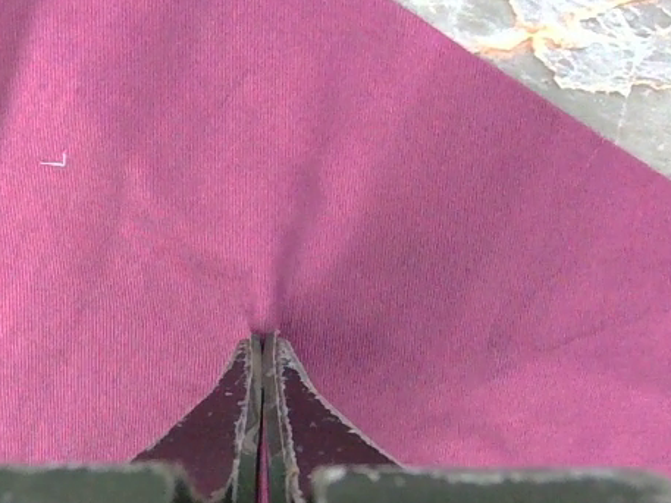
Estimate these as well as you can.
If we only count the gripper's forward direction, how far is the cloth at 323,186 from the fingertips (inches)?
1.1
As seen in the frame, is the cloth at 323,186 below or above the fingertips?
above
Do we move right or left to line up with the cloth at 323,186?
right
